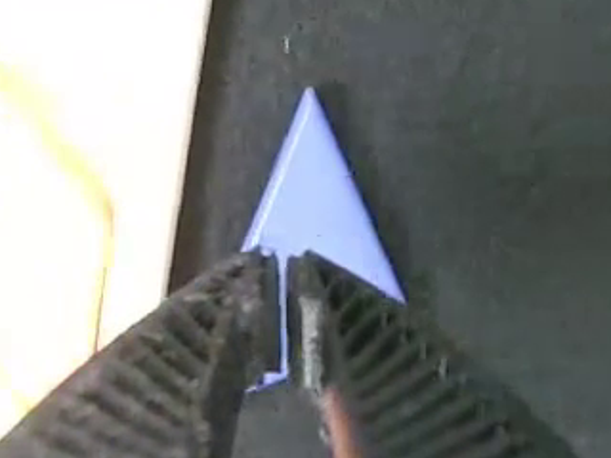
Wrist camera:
The camera sees pixel (317, 352) at a depth of 11.8 cm.
The camera sees pixel (327, 191) at a depth of 16.1 cm.
The camera sees the purple triangle seen at (310, 195) at a depth of 16.1 cm.
The camera sees pixel (117, 178) at a depth of 16.2 cm.
The camera sees pixel (589, 128) at a depth of 16.0 cm.
The camera sees pixel (411, 283) at a depth of 17.0 cm.
Between pixel (258, 88) and pixel (451, 382), the one that comes first in depth is pixel (451, 382).
The estimated distance from pixel (327, 191) to the purple triangle seen at (310, 195) is 0.3 cm.
